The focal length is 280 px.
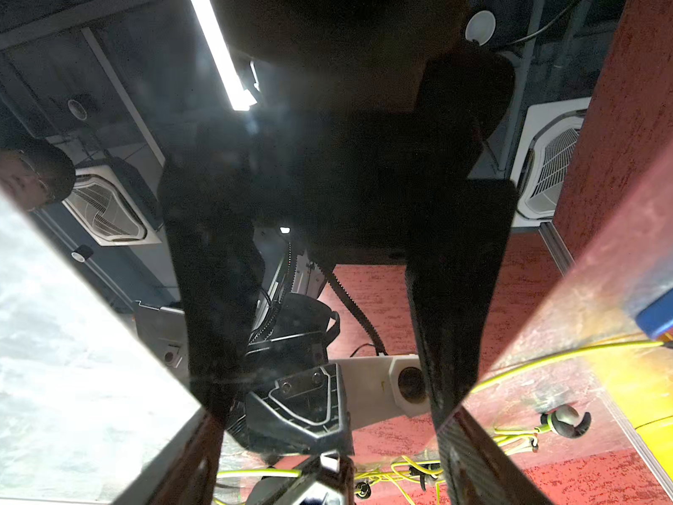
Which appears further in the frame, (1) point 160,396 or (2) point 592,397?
(2) point 592,397

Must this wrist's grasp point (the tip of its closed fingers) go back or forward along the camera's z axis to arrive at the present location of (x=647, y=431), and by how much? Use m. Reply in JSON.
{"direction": "forward", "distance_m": 0.251}

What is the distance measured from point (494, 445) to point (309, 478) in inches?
3.34

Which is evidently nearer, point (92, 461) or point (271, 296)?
point (271, 296)

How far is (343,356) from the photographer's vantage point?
0.253ft

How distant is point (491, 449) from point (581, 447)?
0.534 meters

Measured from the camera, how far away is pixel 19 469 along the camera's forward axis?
4.87 inches

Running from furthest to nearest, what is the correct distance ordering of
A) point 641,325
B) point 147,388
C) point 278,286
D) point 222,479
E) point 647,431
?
point 647,431
point 222,479
point 641,325
point 147,388
point 278,286

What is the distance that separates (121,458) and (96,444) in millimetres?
26

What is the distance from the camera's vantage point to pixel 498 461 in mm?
68

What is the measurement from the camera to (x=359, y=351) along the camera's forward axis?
0.249ft

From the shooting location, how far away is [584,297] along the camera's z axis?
0.296 ft

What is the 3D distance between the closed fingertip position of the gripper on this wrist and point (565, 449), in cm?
52.4

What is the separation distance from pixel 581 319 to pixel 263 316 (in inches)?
4.32

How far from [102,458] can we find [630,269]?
217mm

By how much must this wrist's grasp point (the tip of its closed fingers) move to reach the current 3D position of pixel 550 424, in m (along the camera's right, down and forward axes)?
(0.152, 0.063, 0.106)

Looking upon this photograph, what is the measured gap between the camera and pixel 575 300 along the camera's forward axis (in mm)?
91

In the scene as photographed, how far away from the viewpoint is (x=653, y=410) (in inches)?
10.99

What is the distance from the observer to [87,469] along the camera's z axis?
13.9 cm

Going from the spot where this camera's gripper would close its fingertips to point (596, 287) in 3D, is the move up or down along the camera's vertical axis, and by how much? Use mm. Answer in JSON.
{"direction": "up", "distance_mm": 40}

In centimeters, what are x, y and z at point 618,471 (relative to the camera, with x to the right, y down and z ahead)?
(57.9, 42.2, 59.9)

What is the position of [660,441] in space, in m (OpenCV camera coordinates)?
(0.372, 0.203, 0.335)

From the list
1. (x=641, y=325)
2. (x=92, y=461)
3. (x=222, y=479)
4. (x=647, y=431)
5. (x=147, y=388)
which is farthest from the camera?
(x=647, y=431)

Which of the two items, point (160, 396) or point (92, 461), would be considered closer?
point (160, 396)

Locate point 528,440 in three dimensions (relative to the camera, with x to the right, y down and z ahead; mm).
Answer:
(196, 179, 294)

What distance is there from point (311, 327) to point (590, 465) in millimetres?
863

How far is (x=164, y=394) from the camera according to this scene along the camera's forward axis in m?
0.090
